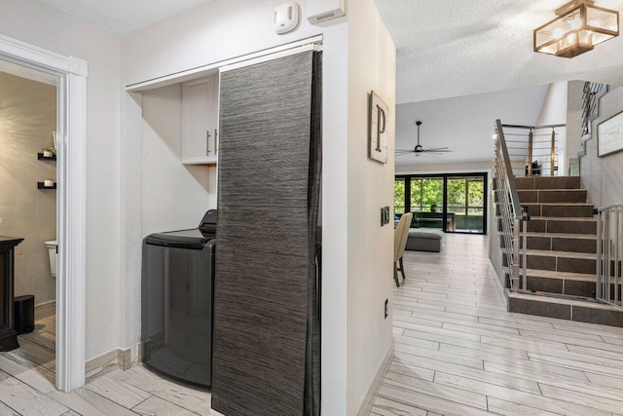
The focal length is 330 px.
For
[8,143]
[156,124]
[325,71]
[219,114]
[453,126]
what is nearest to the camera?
[325,71]

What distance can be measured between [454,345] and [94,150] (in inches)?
120

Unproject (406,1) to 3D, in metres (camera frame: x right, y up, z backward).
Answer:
(0.55, 1.19, -1.87)

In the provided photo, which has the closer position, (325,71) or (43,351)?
(325,71)

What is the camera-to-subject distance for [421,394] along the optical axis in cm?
200

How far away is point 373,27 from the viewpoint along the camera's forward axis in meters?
1.86

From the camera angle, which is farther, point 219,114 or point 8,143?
point 8,143

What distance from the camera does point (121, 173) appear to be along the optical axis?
230 cm

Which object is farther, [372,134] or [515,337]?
[515,337]

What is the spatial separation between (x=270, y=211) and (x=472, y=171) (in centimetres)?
1074

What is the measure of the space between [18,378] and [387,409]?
2.42 meters

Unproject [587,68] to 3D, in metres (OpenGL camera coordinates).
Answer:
(2.48, 1.25, -2.93)

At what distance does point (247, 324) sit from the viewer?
5.61 feet

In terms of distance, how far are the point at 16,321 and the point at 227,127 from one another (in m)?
2.77

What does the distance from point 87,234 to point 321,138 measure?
1697mm

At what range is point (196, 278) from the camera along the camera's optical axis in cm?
202

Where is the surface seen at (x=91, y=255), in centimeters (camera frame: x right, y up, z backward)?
(-146, -32, -216)

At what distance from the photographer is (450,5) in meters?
1.92

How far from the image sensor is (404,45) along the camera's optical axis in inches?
94.6

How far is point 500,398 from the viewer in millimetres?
1957

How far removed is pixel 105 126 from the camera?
2.23 meters

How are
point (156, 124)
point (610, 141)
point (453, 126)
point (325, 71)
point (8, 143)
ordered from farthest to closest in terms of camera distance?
point (453, 126) → point (610, 141) → point (8, 143) → point (156, 124) → point (325, 71)

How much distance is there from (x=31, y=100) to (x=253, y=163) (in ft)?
10.5
